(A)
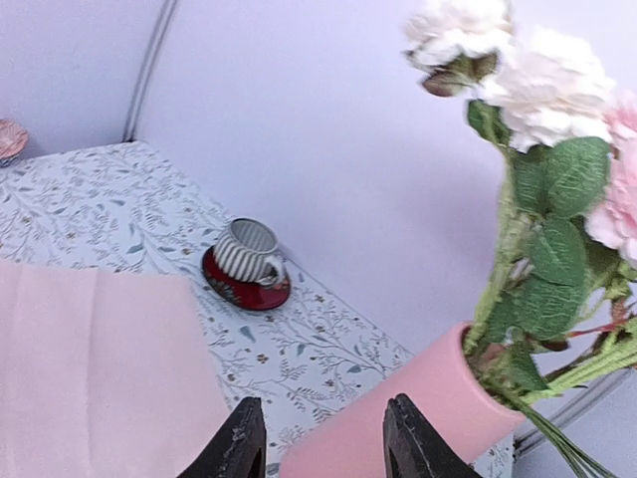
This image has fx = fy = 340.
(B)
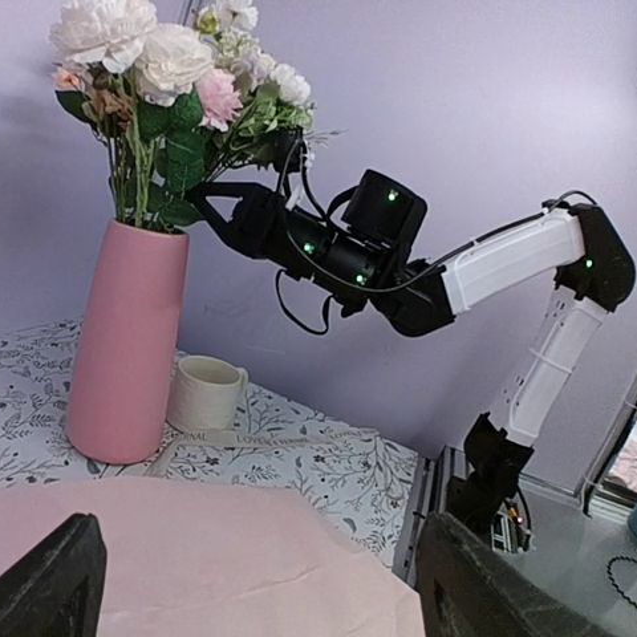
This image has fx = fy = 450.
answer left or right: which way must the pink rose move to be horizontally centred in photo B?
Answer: Right.
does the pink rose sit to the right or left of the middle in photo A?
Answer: Right.
